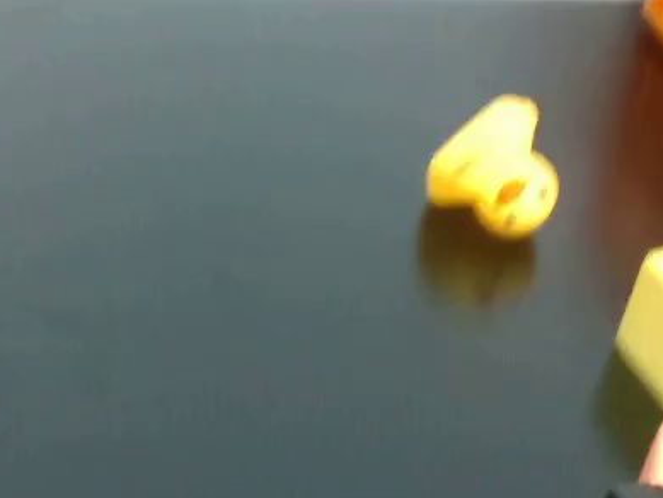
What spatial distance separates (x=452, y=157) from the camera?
426 millimetres

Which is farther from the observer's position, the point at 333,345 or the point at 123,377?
the point at 333,345

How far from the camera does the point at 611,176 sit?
50.1 cm

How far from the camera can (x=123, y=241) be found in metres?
0.401

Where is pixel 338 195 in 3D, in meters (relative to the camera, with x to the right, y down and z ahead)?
(0.003, -0.024, 0.452)

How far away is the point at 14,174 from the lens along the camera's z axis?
0.430 m

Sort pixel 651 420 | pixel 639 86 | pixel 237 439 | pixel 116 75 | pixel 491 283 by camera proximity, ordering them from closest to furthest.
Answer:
pixel 237 439 → pixel 651 420 → pixel 491 283 → pixel 116 75 → pixel 639 86

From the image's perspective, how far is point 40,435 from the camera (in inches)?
12.14

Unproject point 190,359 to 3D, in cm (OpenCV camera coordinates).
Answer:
(-4.8, 3.8, 34.8)

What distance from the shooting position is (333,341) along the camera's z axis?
0.367m

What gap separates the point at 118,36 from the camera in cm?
56.0

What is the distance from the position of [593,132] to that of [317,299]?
220 millimetres

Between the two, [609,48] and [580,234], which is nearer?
[580,234]

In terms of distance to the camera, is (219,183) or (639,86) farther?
(639,86)

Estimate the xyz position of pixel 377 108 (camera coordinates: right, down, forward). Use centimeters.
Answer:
(2.3, -7.2, 53.0)

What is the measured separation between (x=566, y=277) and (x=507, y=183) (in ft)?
0.153

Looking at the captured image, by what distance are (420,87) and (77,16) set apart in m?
0.194

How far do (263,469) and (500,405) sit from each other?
89 mm

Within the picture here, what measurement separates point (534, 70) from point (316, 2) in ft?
0.463

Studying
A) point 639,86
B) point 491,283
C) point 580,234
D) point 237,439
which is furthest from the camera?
point 639,86

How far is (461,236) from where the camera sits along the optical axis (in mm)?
438

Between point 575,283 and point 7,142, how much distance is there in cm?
25.0

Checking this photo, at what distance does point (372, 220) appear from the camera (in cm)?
43.9
